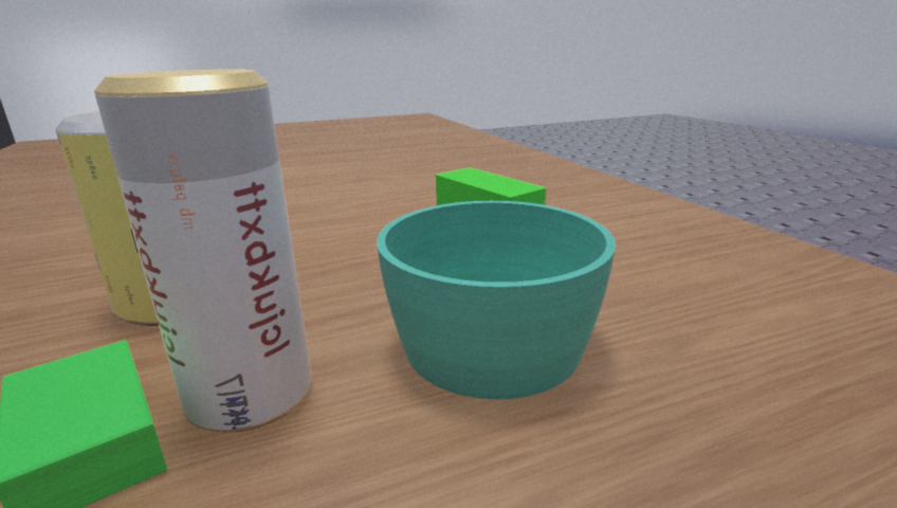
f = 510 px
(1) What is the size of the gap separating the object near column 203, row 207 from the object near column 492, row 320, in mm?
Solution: 35
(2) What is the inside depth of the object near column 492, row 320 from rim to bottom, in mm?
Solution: 56
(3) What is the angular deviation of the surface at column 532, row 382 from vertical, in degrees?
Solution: 14
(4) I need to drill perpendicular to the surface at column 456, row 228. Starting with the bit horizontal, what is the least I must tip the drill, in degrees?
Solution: 6
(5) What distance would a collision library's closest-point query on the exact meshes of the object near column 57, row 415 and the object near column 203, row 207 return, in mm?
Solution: 11
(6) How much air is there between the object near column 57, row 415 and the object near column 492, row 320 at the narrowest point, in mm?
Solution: 97
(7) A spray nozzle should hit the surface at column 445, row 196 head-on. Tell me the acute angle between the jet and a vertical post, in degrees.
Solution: 90
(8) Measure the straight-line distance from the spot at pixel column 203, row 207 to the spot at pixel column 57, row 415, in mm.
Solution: 95
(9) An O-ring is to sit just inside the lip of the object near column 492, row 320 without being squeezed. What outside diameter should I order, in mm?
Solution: 101
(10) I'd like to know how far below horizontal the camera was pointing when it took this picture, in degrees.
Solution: 23
